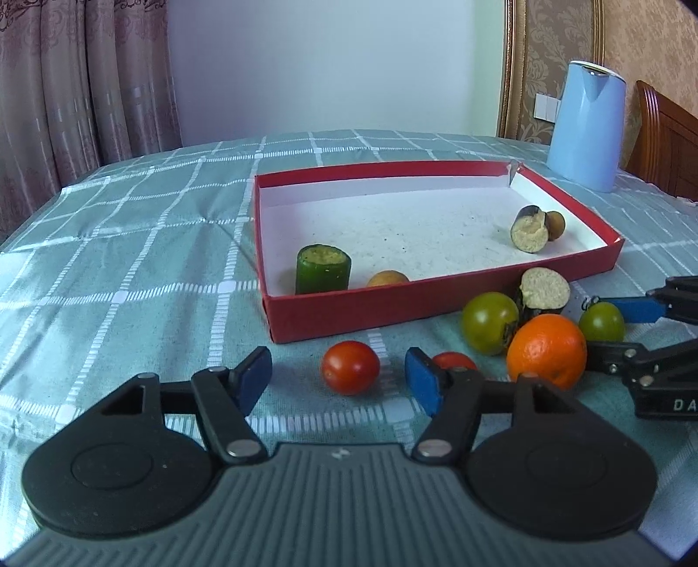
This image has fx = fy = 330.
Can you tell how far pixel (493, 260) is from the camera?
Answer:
Approximately 24.0 cm
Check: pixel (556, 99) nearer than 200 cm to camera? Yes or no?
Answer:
Yes
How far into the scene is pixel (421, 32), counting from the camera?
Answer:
Approximately 84.8 cm
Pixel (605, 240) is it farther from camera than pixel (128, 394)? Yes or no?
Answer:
Yes
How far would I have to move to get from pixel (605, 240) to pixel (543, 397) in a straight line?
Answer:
Approximately 26.6 cm
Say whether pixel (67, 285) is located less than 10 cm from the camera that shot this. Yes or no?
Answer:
No
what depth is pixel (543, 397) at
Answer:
Approximately 7.6 cm
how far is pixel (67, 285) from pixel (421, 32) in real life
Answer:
Approximately 117.0 cm
